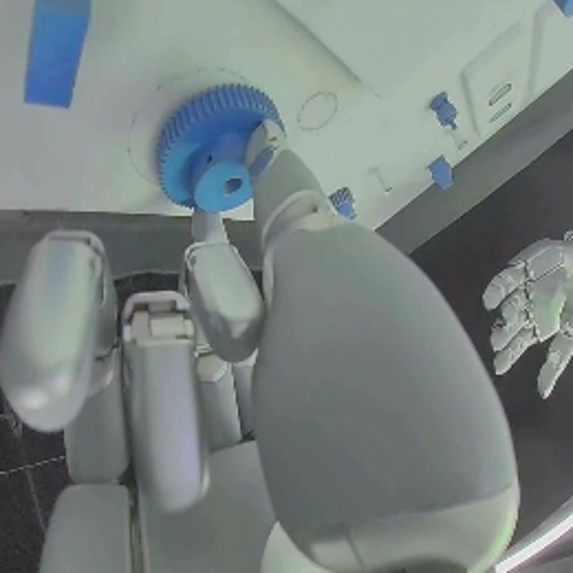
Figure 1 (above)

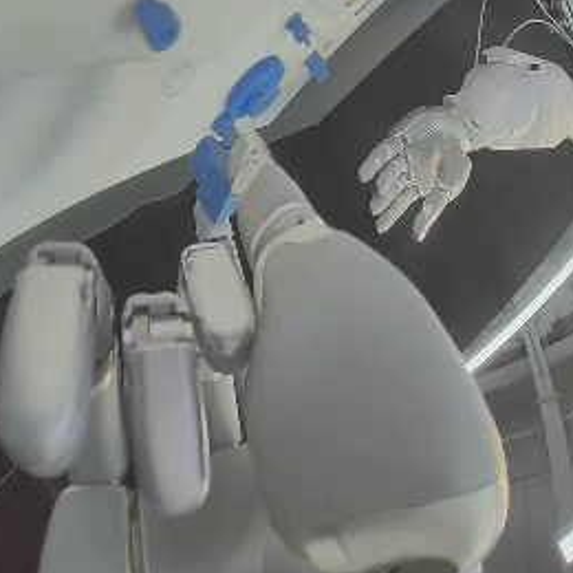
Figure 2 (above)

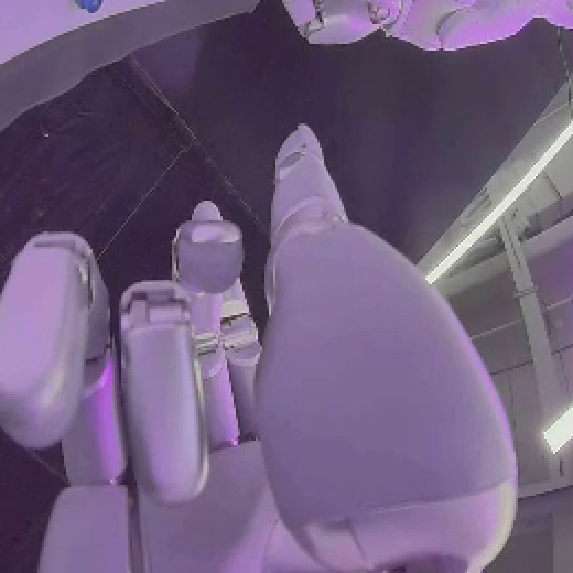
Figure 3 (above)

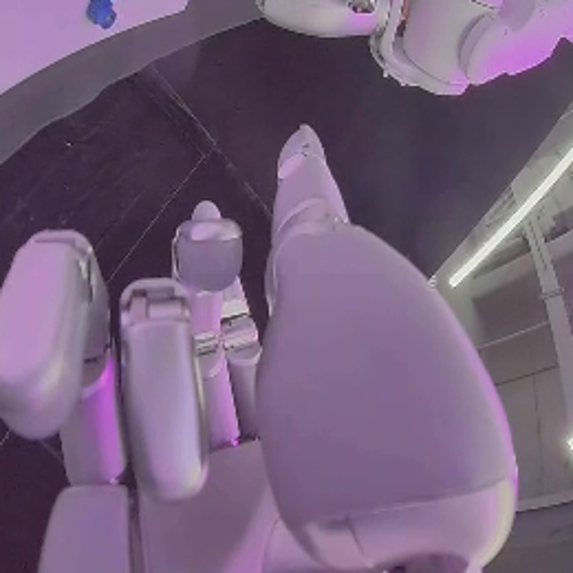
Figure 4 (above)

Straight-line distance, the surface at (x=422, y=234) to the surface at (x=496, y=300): 207.7 centimetres.
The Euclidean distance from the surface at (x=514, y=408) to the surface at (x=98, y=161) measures 340.4 centimetres.
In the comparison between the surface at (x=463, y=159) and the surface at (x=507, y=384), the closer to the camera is the surface at (x=463, y=159).
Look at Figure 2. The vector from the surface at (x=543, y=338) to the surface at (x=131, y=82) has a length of 355.3 centimetres.
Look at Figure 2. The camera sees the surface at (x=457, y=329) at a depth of 119.4 centimetres.
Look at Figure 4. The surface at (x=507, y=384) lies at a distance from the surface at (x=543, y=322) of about 62.4 centimetres.
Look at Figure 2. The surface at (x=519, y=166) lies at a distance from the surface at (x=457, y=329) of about 63.3 centimetres.
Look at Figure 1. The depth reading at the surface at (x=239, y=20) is 8.4 centimetres.
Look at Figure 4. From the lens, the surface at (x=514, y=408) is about 230.1 centimetres away.
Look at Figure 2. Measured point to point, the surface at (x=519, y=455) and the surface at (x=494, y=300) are 205.0 centimetres apart.
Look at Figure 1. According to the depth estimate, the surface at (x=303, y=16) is 7.9 centimetres from the camera.
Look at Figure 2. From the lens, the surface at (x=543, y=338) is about 235.8 centimetres away.
